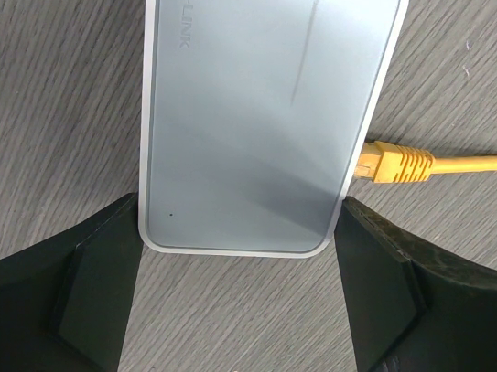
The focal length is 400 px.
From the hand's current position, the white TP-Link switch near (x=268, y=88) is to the right.
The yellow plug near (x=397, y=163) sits 139 mm from the camera.
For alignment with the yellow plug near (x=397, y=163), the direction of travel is right.
